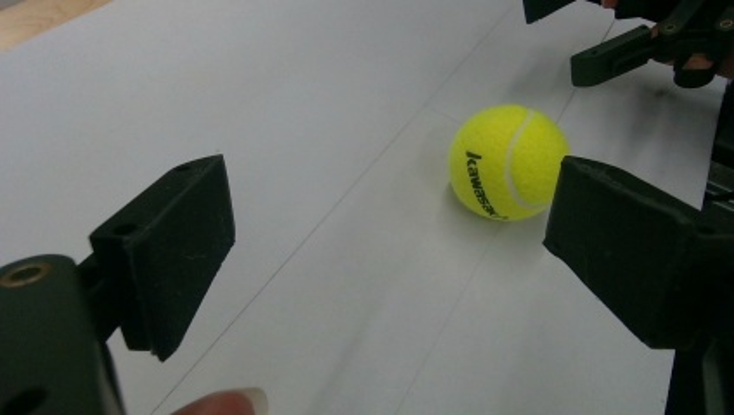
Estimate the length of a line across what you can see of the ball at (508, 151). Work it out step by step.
Real size ≈ 6.4 cm
Opposite edges: (485, 216), (524, 107)
Apparent size = √((524 - 485)² + (216 - 107)²) = 116 px
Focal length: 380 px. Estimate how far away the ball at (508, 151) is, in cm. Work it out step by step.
Distance = focal length × real size / apparent size = 380 × 6.4 / 116 = 21.0 cm
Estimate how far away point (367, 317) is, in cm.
20.1
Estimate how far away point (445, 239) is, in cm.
23.0
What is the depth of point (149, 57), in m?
0.30
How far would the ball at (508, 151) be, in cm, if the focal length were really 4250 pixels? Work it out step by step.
Distance = focal length × real size / apparent size = 4250 × 6.4 / 116 = 234.5 cm
